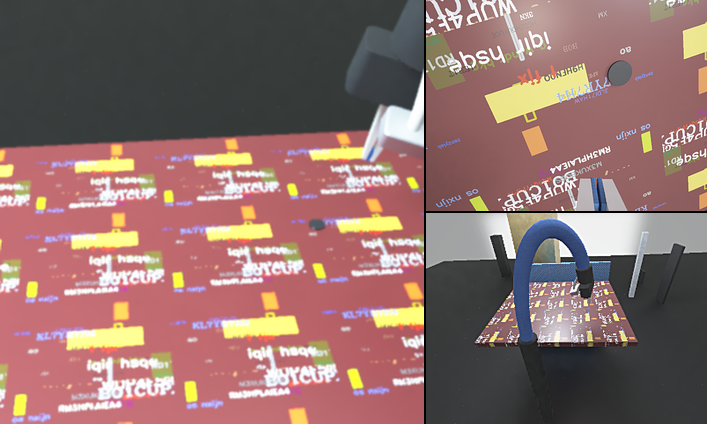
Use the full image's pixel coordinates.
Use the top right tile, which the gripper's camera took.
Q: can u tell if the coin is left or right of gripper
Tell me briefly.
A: I'd say right.
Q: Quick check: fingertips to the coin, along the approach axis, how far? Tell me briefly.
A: About 0.086m along the axis.
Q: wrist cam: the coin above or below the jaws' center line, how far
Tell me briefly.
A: That's 0.036m up, gripper frame.
